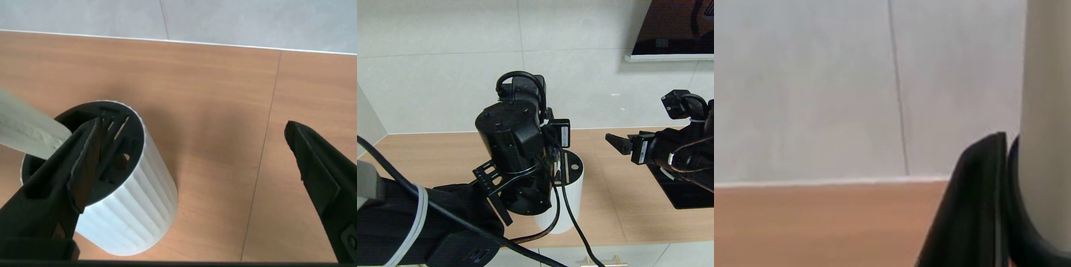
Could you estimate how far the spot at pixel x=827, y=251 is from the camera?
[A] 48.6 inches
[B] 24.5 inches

[B]

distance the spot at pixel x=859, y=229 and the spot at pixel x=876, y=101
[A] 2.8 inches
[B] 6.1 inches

[B]

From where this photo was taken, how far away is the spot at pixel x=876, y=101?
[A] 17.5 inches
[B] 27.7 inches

[B]

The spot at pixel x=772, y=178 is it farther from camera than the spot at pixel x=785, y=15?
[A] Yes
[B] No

[A]

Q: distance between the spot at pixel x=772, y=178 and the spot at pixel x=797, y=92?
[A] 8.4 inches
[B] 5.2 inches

[B]

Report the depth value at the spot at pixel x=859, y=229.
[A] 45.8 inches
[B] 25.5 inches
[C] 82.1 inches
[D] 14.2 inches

[B]

